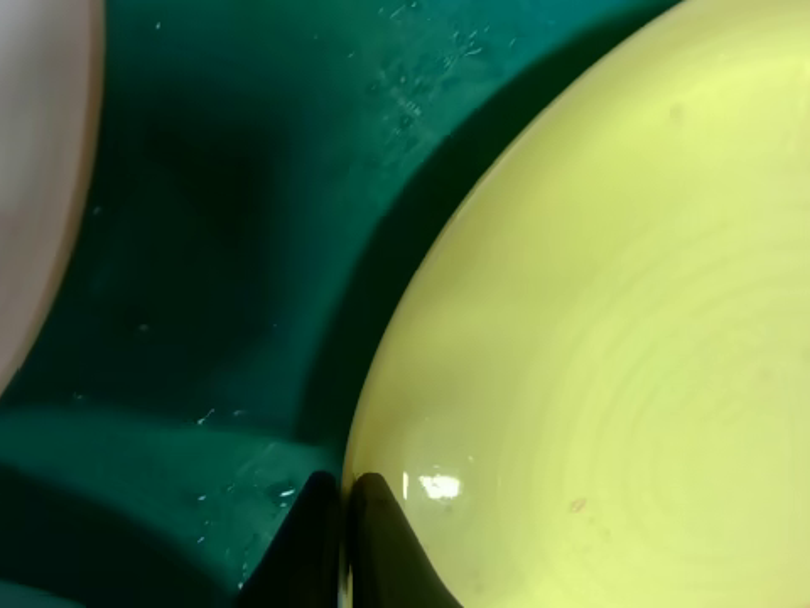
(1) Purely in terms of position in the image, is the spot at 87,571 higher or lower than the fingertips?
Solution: The spot at 87,571 is lower in the image.
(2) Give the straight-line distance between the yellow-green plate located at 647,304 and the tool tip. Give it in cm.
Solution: That's about 6.7 centimetres.
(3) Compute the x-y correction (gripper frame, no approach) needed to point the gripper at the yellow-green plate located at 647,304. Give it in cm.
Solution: Move the gripper 5.8 centimetres to the right and 2.7 centimetres up.
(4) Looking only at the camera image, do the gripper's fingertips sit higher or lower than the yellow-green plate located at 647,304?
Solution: The gripper's fingertips are lower in the camera image.
